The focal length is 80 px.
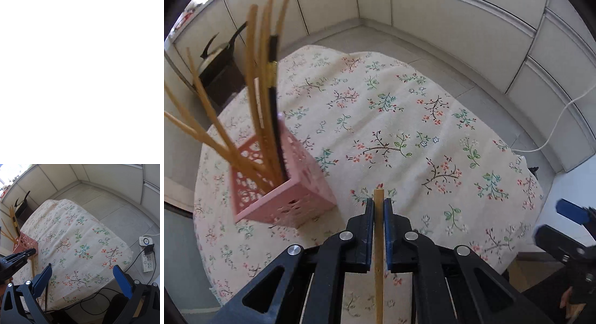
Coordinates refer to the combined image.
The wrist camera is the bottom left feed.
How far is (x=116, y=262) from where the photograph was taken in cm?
16.1

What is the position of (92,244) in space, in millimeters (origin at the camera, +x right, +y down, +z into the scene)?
(35, 2, 205)

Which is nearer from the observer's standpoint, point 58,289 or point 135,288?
point 135,288

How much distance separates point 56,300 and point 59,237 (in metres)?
0.215

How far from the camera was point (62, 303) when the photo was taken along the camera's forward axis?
168mm

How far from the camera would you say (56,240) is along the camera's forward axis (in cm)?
26.9

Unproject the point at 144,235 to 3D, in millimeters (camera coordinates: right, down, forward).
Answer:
(429, -57, 363)

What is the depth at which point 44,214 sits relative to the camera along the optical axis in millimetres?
394

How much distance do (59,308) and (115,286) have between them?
31.5 cm

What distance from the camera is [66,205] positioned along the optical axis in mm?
344

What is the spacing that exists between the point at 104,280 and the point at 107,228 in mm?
156

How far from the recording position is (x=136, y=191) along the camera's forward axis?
322 mm

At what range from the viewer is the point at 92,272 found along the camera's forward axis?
0.577ft

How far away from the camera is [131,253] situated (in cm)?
16.8

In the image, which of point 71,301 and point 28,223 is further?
point 28,223

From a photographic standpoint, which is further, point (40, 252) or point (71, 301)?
point (40, 252)

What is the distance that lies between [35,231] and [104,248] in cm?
36.8
